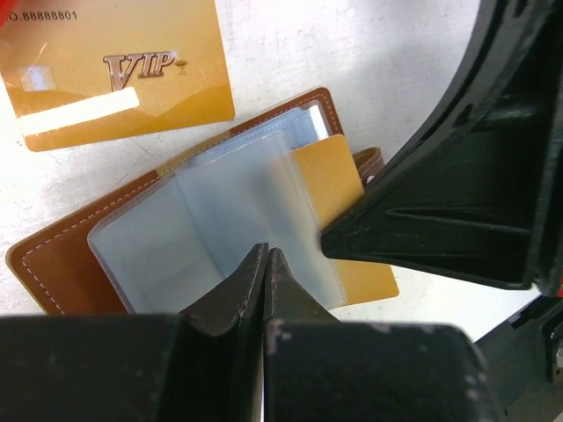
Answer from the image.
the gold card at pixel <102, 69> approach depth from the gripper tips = 5 cm.
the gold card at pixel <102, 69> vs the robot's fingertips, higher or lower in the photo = Higher.
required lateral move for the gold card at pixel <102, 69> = Left.
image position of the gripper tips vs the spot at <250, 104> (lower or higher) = Lower.
